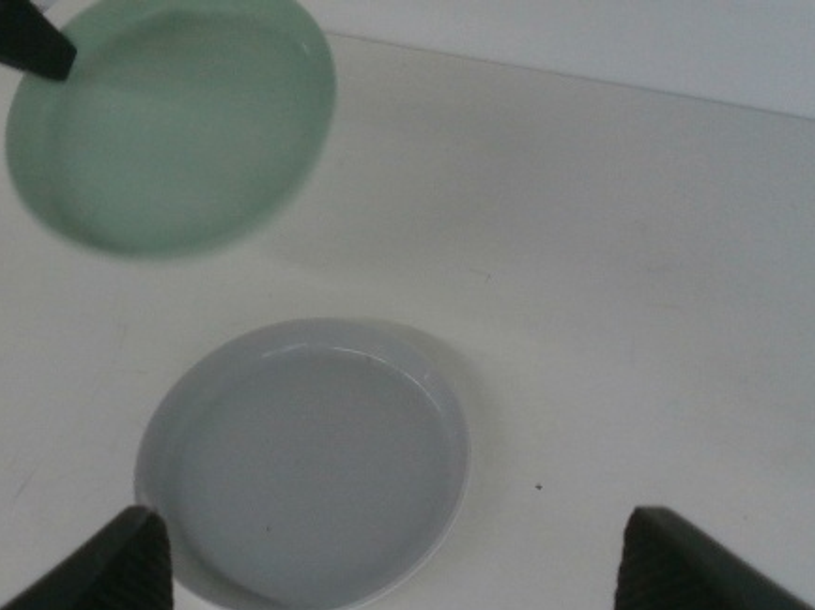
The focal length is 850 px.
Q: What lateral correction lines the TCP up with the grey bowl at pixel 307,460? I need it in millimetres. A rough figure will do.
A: That's 29mm to the left.
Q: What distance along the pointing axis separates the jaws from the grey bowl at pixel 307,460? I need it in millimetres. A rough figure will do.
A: 322mm from the fingertips.
